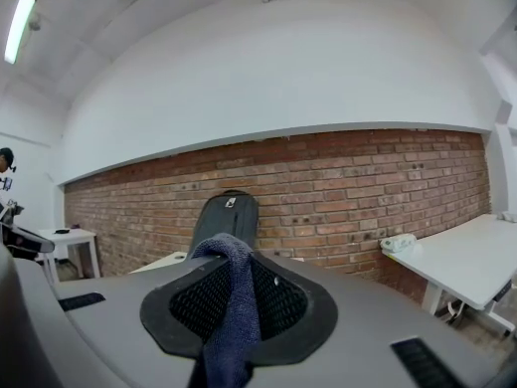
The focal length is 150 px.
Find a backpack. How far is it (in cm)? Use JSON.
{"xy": [227, 213], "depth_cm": 70.2}
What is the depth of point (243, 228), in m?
0.624
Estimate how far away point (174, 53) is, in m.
0.960
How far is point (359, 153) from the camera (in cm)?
69.3
